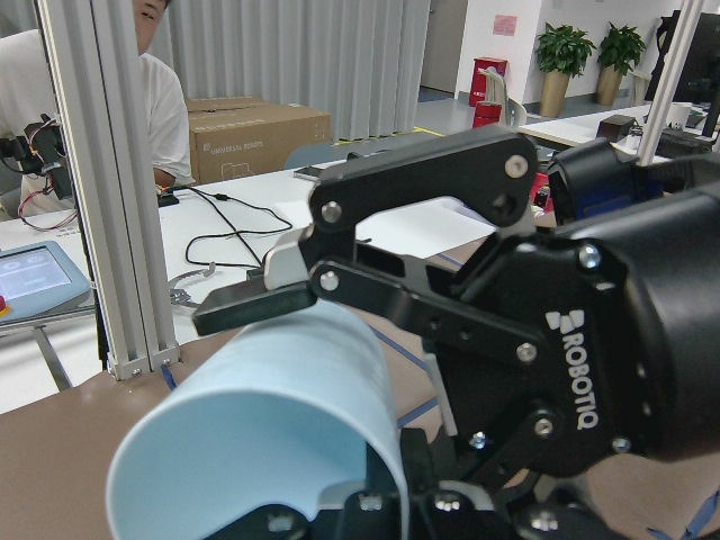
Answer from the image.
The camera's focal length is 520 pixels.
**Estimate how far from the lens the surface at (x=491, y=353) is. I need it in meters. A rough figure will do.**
0.15 meters.

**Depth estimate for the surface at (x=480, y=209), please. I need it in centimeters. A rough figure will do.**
14 centimeters.

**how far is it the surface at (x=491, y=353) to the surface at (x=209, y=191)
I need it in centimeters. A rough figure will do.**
120 centimeters.

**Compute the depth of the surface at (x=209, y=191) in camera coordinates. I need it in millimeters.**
1254 millimeters.

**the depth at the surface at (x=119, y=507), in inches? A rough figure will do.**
5 inches.

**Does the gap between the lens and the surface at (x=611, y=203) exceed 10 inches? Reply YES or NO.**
NO.

